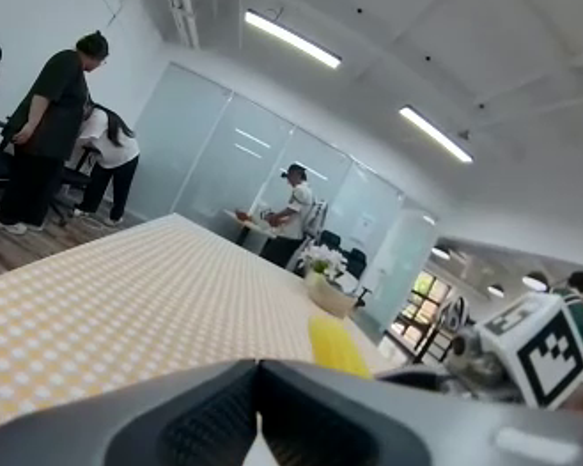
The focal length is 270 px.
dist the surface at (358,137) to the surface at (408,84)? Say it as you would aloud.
One hundred eleven centimetres.
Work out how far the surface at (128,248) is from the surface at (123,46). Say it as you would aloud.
Three hundred thirty-six centimetres.
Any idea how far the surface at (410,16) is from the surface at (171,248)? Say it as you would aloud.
Three hundred sixty-one centimetres.
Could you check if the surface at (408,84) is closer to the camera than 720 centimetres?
Yep.
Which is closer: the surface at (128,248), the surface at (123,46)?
The surface at (128,248).
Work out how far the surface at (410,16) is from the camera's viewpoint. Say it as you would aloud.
Two hundred fifty-three centimetres.
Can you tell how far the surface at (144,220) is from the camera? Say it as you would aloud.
Three hundred forty-eight centimetres.
